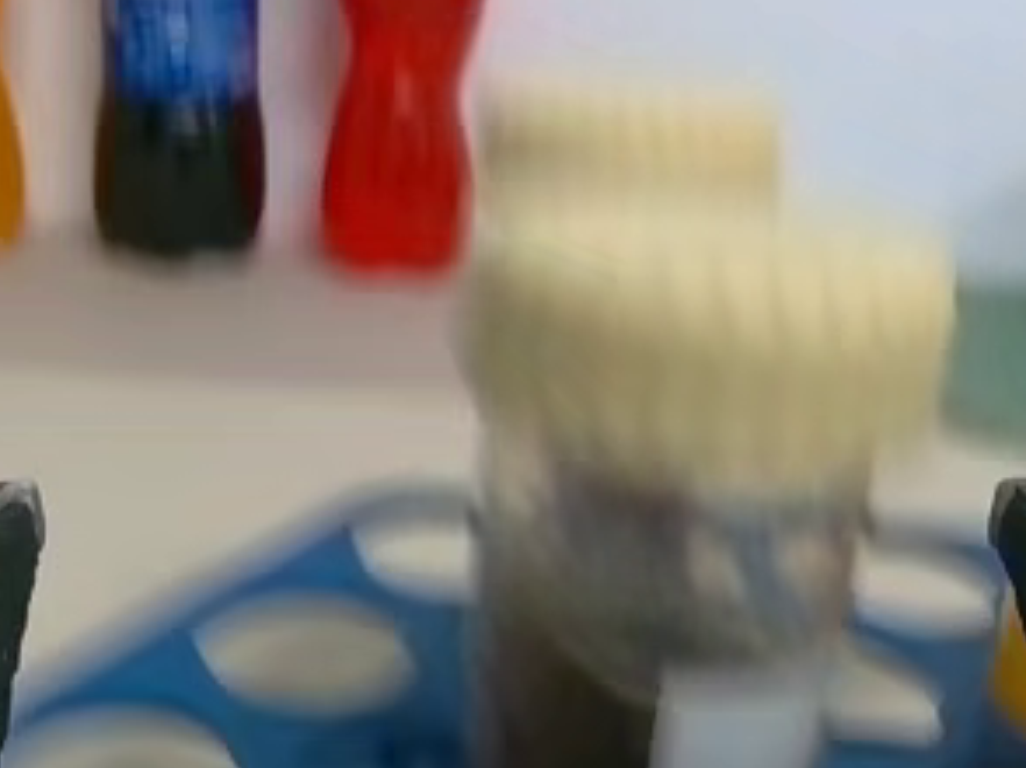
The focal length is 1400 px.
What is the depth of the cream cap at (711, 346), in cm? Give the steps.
Real size ≈ 3.7 cm
Edge pixels: (463, 313), (941, 378)
Apparent size = √((941 − 463)² + (378 − 313)²) = 482 px
Distance from the camera = focal length × real size ÷ apparent size = 1400 × 3.7 ÷ 482 = 10.7 cm
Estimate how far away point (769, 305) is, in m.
0.10
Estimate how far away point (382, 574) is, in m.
0.21
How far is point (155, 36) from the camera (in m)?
0.52
